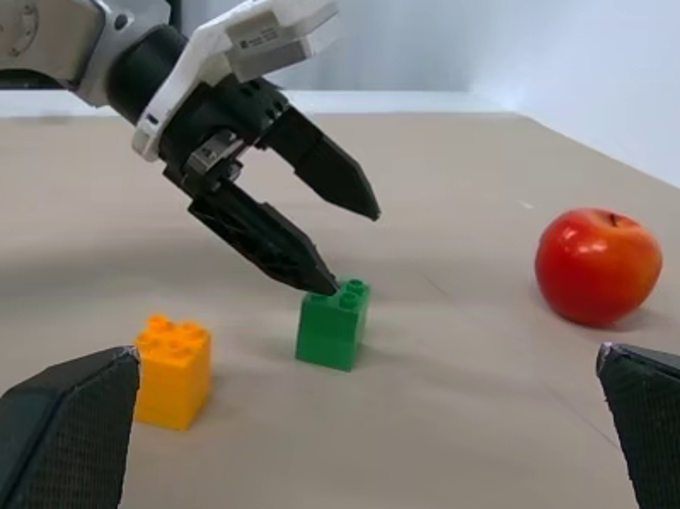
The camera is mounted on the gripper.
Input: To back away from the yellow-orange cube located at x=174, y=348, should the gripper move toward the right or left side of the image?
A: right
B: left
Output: A
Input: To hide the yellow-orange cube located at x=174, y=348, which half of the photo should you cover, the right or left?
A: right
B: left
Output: B
